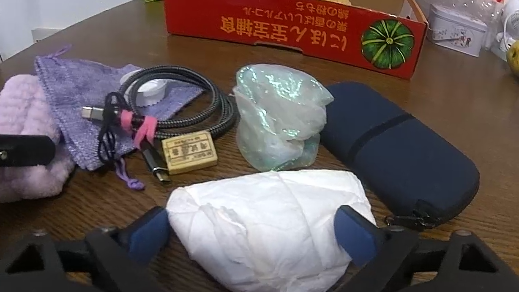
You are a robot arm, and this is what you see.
In the real world, how wide is the small wooden block located at (187, 153) in mm? Leave out the unit.

31

what depth is the navy case located at (424, 179) at
Measure in mm. Leave out the unit.

161

Where along the depth axis is the small wooden block located at (187, 153), counting from the camera in mm? Leave out the unit.

189

